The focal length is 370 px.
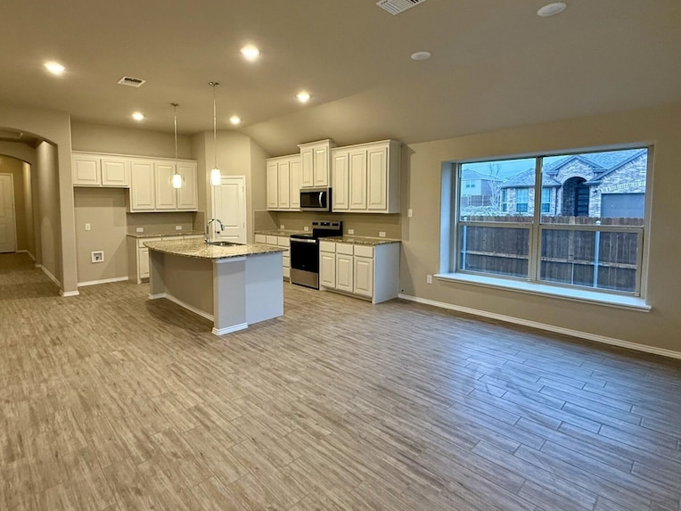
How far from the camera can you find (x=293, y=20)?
8.66 ft

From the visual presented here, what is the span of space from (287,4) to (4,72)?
3.38 meters

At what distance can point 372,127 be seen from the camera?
5.35 m

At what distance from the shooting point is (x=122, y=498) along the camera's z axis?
6.12ft

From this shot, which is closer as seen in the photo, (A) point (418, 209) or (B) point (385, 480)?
(B) point (385, 480)

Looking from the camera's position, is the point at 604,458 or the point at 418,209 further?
the point at 418,209

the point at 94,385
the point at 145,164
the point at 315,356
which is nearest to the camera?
the point at 94,385

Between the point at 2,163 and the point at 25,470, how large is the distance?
1126 centimetres

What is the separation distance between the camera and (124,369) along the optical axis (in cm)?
324

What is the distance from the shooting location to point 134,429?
242cm

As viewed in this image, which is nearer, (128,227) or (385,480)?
(385,480)

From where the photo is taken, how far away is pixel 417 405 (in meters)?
2.83

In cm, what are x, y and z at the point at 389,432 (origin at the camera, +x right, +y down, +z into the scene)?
(30, 113, 249)

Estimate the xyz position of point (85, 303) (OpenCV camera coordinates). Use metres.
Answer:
(-3.80, 0.70, 5.24)

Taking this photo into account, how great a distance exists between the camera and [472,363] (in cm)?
357

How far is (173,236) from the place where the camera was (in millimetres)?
6577

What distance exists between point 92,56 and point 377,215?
4.31 m

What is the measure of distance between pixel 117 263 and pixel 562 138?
733 cm

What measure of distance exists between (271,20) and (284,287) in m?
4.66

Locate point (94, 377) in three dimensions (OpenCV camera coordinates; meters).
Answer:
(-2.11, 1.03, 3.08)

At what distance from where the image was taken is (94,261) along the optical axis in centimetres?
642

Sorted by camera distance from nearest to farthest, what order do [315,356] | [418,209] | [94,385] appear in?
[94,385] → [315,356] → [418,209]

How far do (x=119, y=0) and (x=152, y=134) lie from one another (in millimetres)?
5082
